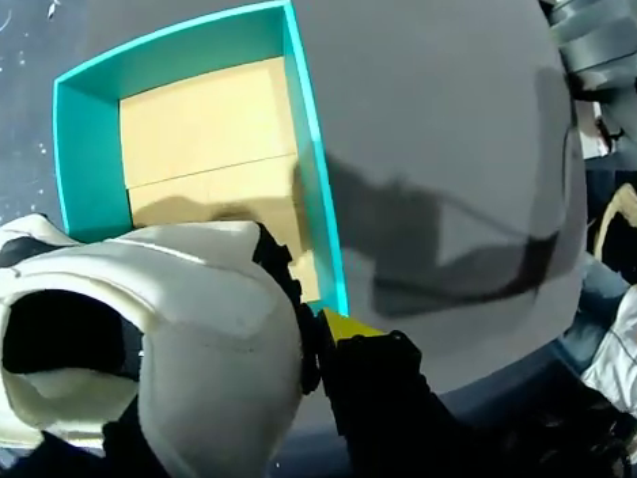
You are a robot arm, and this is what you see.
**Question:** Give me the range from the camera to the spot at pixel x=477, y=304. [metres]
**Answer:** 0.451

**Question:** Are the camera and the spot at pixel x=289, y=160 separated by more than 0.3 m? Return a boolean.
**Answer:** true

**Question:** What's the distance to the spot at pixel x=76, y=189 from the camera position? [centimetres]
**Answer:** 25.0

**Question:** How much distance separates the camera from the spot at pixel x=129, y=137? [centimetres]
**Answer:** 33.9

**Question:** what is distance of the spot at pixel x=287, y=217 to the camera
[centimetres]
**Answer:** 38.5

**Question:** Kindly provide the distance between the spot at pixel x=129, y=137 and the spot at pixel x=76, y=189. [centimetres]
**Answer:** 13.0

